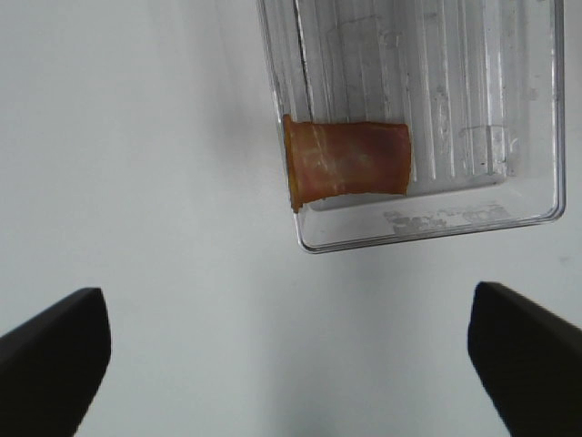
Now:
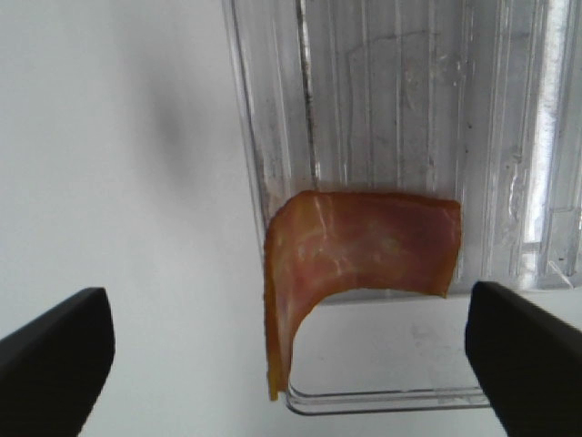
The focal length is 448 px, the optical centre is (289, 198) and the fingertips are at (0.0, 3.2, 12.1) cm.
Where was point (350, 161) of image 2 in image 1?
[334, 102]
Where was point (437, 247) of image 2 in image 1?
[395, 157]
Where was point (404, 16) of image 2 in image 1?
[359, 8]
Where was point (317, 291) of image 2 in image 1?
[318, 191]
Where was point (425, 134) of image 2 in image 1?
[380, 81]
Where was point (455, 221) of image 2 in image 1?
[404, 137]
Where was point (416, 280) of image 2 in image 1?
[384, 183]
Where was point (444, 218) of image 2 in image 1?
[397, 135]
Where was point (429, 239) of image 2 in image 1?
[389, 151]
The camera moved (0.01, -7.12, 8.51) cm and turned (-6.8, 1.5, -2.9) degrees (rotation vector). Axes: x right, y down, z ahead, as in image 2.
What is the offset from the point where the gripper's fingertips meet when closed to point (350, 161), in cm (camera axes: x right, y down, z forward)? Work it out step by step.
In image 1: (334, 102)
Lens distortion: small
With the camera's turn undone = (334, 102) rotated by (6.8, -1.5, 2.9) degrees = (330, 47)
Shift in y = 47 - 161 = -114 px
Pixels from centre = 47 - 198 = -151 px
Depth = (focal length * move down - pixels from centre * move ahead) / shift = (448 * (-7.12) - (-151) * 8.51) / (-114) = (-3189.76 - (-1285.01)) / (-114) = -1904.75 / (-114) = 16.7 cm
Right of the camera = (x - centre x) * depth / focal length = (350 - 289) * 16.7 / 448 = 2.3 cm
Down from the camera = (y - centre y) * depth / focal length = (161 - 198) * 16.7 / 448 = -1.4 cm
From the fingertips = (right, down, depth) - fingertips = (2.3, -1.4, 16.7) - (0.0, 3.2, 12.1) = (2.3, -4.6, 4.6) cm
Between the fingers? no
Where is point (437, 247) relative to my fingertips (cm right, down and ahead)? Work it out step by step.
In image 1: (395, 157)
Lens distortion: small
With the camera's turn undone = (395, 157) rotated by (6.8, -1.5, 2.9) degrees = (388, 108)
Shift in y = 108 - 247 = -139 px
Pixels from centre = 108 - 198 = -90 px
Depth = (focal length * move down - pixels from centre * move ahead) / shift = (448 * (-7.12) - (-90) * 8.51) / (-139) = (-3189.76 - (-765.9)) / (-139) = -2423.86 / (-139) = 17.4 cm
Right of the camera = (x - centre x) * depth / focal length = (437 - 289) * 17.4 / 448 = 5.7 cm
Down from the camera = (y - centre y) * depth / focal length = (247 - 198) * 17.4 / 448 = 1.9 cm
From the fingertips = (right, down, depth) - fingertips = (5.7, 1.9, 17.4) - (0.0, 3.2, 12.1) = (5.7, -1.3, 5.3) cm
Between the fingers? no
